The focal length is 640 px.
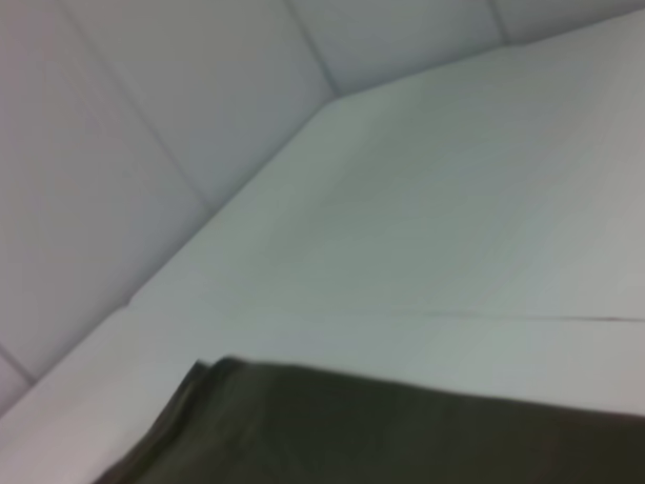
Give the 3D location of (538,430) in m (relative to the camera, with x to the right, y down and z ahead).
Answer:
(0.129, 0.113, 0.383)

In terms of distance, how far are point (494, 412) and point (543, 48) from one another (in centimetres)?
63.6

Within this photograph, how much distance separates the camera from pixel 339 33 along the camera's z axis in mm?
1138

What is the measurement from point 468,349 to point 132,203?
25.75 inches

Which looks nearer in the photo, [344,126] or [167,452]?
[167,452]

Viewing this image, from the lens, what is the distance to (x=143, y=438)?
60.2 centimetres

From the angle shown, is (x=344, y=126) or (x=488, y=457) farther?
(x=344, y=126)

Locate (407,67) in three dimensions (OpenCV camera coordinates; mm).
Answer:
(147, -300, 1104)

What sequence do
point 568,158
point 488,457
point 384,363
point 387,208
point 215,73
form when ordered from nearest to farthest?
point 488,457, point 384,363, point 568,158, point 387,208, point 215,73

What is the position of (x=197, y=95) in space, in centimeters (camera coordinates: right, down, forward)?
(-20.4, -24.0, 104.9)

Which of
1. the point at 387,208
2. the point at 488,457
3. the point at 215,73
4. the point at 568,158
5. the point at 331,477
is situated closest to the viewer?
the point at 488,457

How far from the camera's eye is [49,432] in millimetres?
730

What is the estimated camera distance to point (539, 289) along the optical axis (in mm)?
492

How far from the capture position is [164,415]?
24.34 inches

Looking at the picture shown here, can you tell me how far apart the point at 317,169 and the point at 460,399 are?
589 millimetres

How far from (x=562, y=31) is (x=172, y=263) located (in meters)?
0.658

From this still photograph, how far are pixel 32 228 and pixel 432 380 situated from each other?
641mm

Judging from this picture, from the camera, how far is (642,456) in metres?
0.332

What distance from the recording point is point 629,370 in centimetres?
38.9

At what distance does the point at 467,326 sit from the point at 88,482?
1.257 feet

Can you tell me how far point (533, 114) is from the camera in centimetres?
74.2

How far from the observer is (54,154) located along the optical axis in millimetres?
900

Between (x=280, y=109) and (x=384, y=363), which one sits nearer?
(x=384, y=363)
